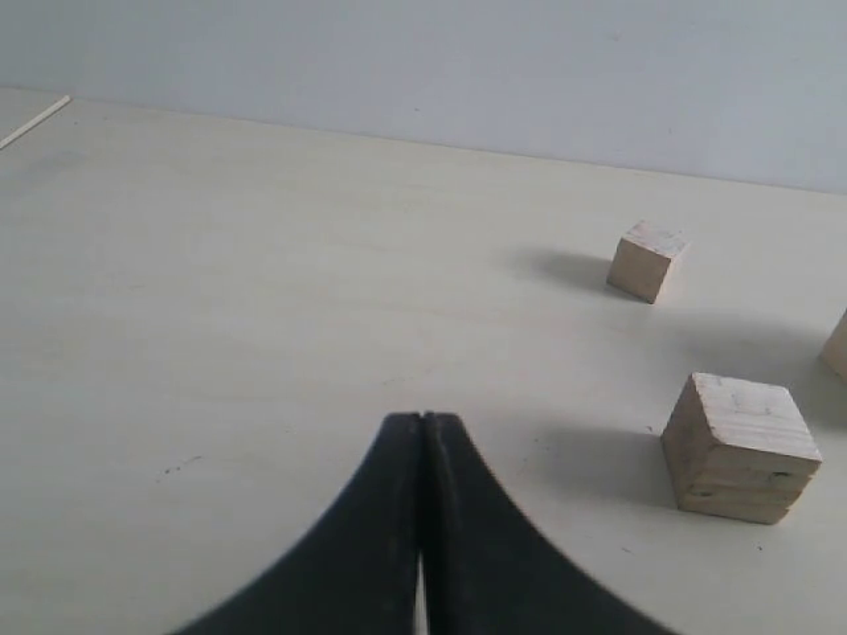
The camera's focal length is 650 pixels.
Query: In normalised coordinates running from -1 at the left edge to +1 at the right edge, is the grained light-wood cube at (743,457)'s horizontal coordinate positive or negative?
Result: positive
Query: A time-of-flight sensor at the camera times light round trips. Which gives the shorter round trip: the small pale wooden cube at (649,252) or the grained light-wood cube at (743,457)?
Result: the grained light-wood cube
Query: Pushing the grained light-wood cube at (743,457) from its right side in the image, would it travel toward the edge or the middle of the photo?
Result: the middle
